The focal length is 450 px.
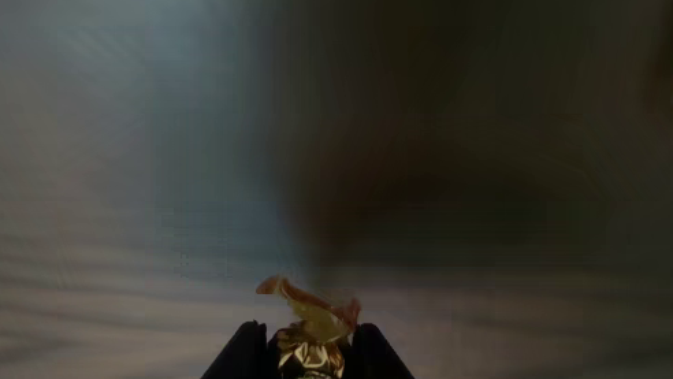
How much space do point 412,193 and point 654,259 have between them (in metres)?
0.071

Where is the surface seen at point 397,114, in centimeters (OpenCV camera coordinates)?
(1.4, -1.8, 10.7)

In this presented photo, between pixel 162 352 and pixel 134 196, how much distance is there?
0.175 ft

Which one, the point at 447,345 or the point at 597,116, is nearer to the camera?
the point at 597,116

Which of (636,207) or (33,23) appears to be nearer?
(33,23)

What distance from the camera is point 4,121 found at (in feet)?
0.345

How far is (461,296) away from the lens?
0.425 ft

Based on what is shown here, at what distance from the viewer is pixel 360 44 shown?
100 millimetres

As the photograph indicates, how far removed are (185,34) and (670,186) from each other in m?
0.124

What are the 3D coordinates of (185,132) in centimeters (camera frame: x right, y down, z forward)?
(-3.7, -1.4, 10.7)

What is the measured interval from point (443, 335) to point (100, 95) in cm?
11.5

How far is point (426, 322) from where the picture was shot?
5.24 inches

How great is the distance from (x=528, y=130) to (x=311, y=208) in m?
0.057

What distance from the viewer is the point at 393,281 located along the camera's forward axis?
12.7 centimetres

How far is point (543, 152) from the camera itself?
112mm

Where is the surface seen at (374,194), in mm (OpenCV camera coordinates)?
(10, 1, 116)

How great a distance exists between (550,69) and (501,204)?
3.5 cm

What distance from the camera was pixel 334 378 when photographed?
8.3 centimetres

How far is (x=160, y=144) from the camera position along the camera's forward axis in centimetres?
10.9

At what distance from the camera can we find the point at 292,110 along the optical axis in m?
0.106

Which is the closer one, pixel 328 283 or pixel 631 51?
pixel 631 51
